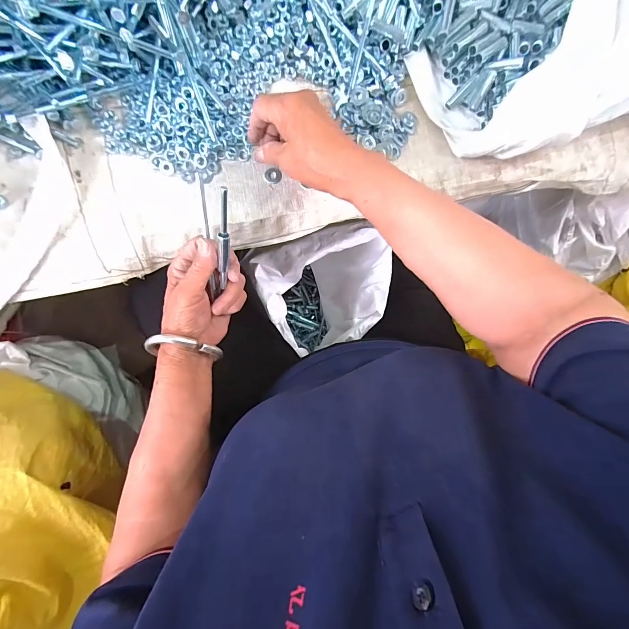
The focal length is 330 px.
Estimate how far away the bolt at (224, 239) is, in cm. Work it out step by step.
Edge pixels: (223, 187), (223, 290)
Physical span ≈ 10.0 cm
Span in pixels = 290 − 187 = 103 px
Distance = focal length × physical span / span in pixels = 330 × 10.0 / 103 = 32.0 cm
